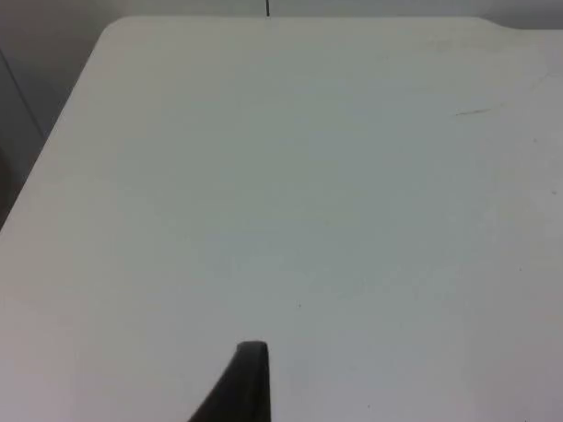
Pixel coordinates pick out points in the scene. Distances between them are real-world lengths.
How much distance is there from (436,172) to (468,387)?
225mm

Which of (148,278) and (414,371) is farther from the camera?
(148,278)

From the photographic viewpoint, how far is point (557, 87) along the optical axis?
652 millimetres

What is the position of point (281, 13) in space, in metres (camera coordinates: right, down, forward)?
(0.000, -0.271, 0.786)

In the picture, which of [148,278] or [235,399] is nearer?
[235,399]

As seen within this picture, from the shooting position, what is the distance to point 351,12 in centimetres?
77.5

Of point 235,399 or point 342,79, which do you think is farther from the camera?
point 342,79

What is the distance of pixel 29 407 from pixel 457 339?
325 millimetres

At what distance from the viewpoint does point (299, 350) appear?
43.8cm

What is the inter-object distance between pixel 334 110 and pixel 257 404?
0.54m

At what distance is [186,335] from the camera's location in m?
0.45

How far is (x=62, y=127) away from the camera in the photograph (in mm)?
637

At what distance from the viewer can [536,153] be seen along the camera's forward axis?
0.58 metres

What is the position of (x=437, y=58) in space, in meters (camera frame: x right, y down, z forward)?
(0.190, -0.186, 0.699)

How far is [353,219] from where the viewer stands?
526mm

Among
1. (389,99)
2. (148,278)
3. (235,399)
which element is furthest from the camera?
(389,99)

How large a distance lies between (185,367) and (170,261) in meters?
0.10

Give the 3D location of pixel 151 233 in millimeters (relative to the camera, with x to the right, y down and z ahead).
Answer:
(-121, 21, 525)

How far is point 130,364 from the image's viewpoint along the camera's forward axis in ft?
1.43

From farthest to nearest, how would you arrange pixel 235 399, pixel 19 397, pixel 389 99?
1. pixel 389 99
2. pixel 19 397
3. pixel 235 399

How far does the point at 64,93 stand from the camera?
36.45 inches

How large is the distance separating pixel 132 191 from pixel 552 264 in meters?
0.39

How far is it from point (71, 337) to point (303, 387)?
0.19m
